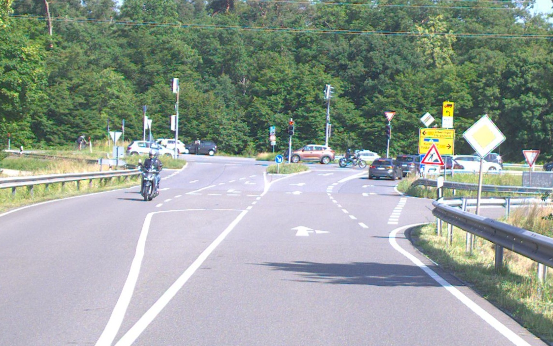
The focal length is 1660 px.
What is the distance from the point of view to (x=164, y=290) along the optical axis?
18995 millimetres

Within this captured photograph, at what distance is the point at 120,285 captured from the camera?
19.7m

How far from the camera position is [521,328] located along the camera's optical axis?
15.3 meters

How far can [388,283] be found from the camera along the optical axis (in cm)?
2050

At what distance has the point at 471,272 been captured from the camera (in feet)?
75.5

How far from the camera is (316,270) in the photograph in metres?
22.8

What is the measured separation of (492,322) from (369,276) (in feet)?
19.5

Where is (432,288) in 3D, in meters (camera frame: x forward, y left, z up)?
(19.83, -1.87, -1.37)

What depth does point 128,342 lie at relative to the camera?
1396 cm

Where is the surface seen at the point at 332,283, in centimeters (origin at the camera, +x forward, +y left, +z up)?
(2039, -69, -135)

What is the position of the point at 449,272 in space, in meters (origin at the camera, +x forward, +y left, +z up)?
(22.86, -2.39, -1.36)

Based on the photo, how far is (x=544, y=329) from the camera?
1518 centimetres

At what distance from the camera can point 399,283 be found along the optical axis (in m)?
20.5
